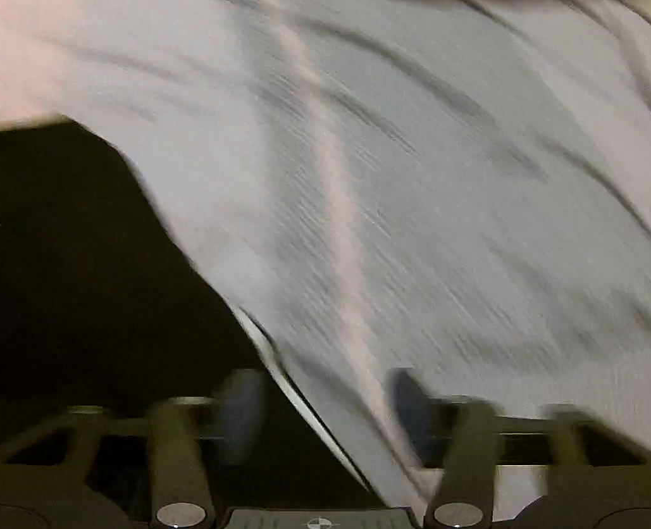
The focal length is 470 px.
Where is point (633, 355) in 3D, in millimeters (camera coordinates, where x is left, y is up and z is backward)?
(-257, -76, -322)

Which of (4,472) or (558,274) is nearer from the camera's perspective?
(4,472)

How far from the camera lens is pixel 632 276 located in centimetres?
36.5

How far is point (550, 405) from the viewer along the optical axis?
0.296 meters

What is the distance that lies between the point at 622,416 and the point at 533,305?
117mm

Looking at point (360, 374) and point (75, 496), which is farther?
point (360, 374)

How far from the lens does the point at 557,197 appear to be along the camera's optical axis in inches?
15.71

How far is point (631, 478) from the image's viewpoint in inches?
2.35

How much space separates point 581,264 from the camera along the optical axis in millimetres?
365

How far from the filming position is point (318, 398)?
11.44 inches

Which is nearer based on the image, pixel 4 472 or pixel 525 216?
pixel 4 472

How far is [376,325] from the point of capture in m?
0.323

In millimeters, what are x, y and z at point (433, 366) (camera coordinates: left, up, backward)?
(-74, -69, -309)

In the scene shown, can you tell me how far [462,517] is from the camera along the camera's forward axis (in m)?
0.058

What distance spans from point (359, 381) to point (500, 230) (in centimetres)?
17.9

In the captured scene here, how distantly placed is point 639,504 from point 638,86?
641 mm

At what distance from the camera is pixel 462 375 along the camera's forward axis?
307 millimetres

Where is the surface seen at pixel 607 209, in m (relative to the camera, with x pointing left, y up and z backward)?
(-0.280, 0.053, -0.400)

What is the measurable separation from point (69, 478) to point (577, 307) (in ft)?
1.230

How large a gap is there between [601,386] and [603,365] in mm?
19

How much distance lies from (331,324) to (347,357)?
1.03 inches
